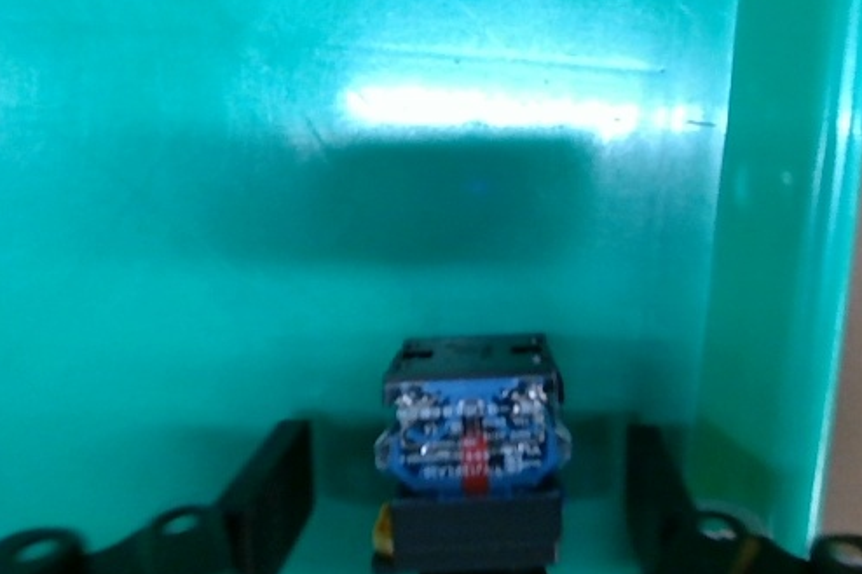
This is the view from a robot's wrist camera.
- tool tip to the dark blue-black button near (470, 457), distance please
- roughly 3.8 centimetres
